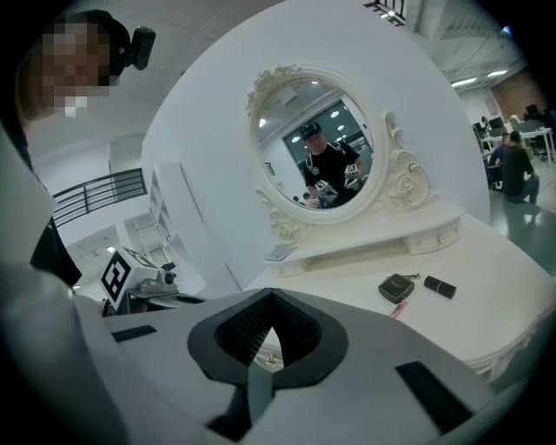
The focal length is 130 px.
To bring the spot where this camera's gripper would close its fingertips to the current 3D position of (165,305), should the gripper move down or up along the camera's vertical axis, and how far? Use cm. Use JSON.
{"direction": "down", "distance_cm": 4.1}

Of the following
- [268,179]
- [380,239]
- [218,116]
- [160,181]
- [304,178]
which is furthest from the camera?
[160,181]

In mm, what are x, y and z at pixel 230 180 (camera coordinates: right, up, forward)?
(-278, 271, 771)

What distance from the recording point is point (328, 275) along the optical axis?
1.395 feet

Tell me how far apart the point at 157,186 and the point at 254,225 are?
980mm

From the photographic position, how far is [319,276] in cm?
44.9

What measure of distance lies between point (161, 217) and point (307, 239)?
146.6 centimetres

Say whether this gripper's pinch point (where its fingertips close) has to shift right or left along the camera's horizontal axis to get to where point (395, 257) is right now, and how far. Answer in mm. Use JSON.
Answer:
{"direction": "right", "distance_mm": 377}

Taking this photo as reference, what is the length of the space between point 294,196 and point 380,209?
344 millimetres

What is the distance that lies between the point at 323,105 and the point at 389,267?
60.0cm

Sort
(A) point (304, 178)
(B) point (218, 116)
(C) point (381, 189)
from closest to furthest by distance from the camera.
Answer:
(C) point (381, 189) < (A) point (304, 178) < (B) point (218, 116)

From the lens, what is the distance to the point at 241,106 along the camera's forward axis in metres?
0.564

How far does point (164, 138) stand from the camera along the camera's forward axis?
3.483ft

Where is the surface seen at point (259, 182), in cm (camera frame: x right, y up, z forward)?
(-7.6, 19.2, 59.9)

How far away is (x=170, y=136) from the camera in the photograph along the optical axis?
3.302 ft

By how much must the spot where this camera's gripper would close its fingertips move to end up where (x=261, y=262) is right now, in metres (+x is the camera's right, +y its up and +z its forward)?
(-0.083, -0.203, 0.747)

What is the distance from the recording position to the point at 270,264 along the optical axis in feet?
1.855

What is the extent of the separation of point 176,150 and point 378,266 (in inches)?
66.43

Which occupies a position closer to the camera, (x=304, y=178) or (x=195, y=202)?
(x=304, y=178)

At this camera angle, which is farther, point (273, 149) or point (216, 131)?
point (216, 131)

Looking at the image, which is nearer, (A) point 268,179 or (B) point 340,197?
(B) point 340,197

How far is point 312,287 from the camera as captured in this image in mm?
410

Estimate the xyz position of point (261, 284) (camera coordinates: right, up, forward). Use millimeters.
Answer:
(-69, -292, 595)

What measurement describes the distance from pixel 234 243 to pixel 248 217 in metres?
0.290

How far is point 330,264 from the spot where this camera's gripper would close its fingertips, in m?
0.454

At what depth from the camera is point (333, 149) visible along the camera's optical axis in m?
0.431

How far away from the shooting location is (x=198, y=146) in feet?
2.756
